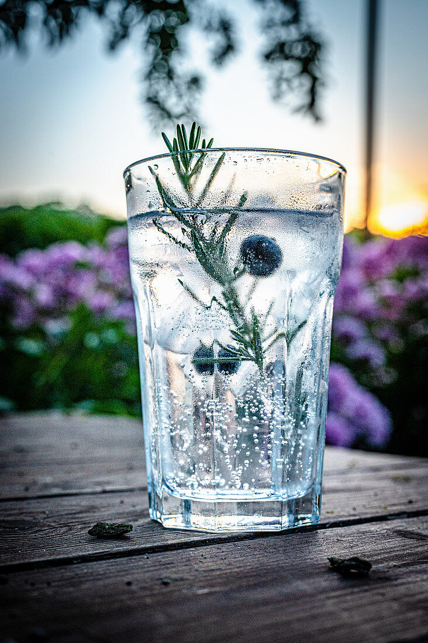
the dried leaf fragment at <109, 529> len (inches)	0.6
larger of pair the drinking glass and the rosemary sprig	drinking glass
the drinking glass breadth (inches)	2.8
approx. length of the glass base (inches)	2.5
